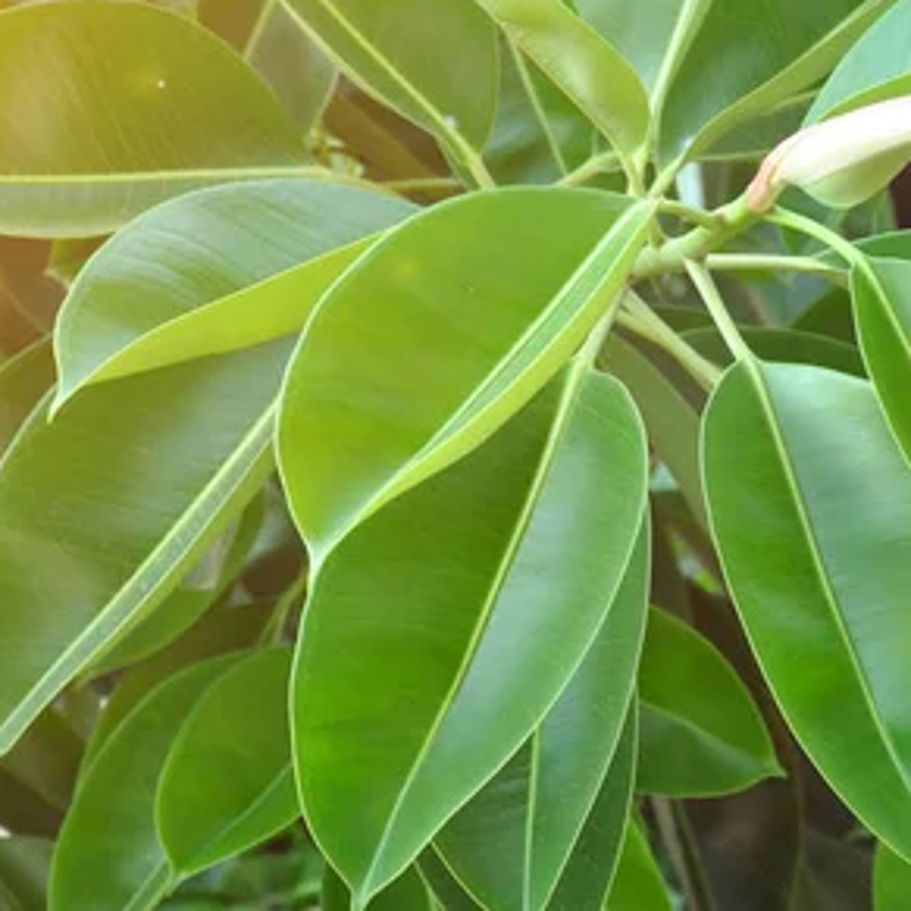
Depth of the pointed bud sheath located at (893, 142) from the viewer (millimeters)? around 668 mm
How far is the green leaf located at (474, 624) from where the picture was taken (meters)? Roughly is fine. around 0.71 m
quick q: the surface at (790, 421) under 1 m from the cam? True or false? true
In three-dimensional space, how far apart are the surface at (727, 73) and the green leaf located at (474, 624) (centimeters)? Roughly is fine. around 23 cm
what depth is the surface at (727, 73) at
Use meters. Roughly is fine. around 0.85 m
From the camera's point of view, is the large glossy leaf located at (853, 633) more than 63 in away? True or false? false
